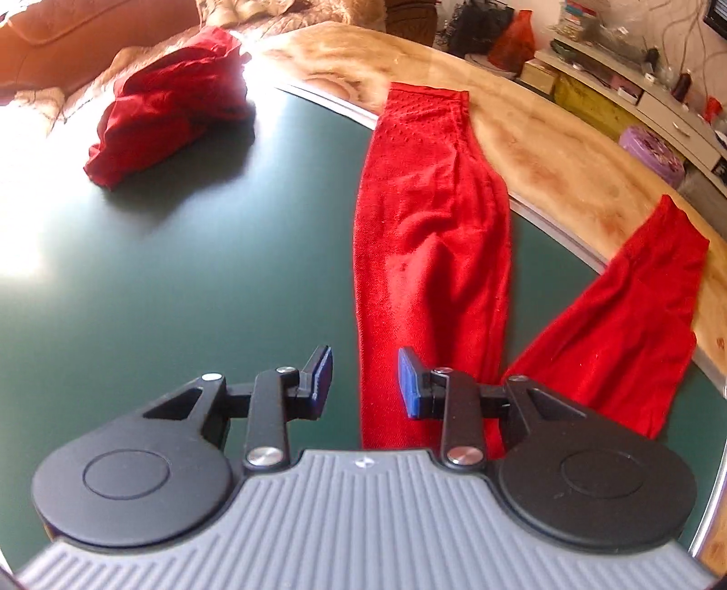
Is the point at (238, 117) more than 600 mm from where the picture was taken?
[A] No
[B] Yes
[A] No
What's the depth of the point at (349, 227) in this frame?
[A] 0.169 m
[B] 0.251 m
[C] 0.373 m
[B] 0.251 m
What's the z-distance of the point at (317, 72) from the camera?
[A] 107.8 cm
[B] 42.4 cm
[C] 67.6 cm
[B] 42.4 cm
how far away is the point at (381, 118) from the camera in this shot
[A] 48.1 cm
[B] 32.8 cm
[B] 32.8 cm
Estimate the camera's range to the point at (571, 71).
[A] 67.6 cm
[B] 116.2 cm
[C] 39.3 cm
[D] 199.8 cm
[B] 116.2 cm
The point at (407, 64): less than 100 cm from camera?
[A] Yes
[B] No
[A] Yes
